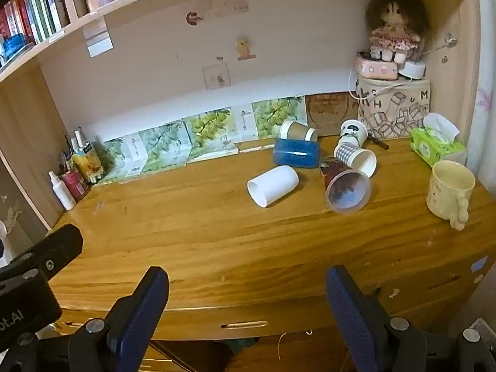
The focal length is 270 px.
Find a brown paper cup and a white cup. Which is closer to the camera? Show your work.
Brown paper cup: at (297, 132), depth ≈ 67.2 cm
White cup: at (273, 185), depth ≈ 51.9 cm
Comparison: 51.9 < 67.2
Closer to the camera: white cup
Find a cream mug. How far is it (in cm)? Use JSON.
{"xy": [449, 192], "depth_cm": 37.3}
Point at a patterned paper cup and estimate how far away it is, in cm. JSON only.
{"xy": [356, 156], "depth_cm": 51.8}
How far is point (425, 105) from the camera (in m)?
0.586
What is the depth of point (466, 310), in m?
0.537
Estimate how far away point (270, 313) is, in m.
0.414
